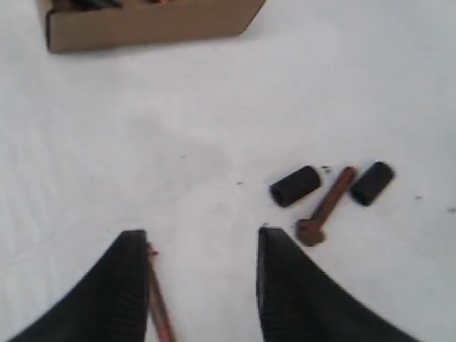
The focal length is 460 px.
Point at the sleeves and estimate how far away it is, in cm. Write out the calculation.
Position in the image: (294, 186)
Opposite edges: (272, 200), (318, 172)
Span in the image = sqrt((318 - 272)**2 + (200 - 172)**2) = 54 px
True span ~ 3.8 cm
Depth = focal length * true span / span in the image = 460 * 3.8 / 54 = 32.4 cm
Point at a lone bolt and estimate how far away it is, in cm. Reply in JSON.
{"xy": [163, 321], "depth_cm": 27.0}
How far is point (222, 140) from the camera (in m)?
0.329
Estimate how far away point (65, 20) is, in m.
0.277
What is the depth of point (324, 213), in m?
0.319
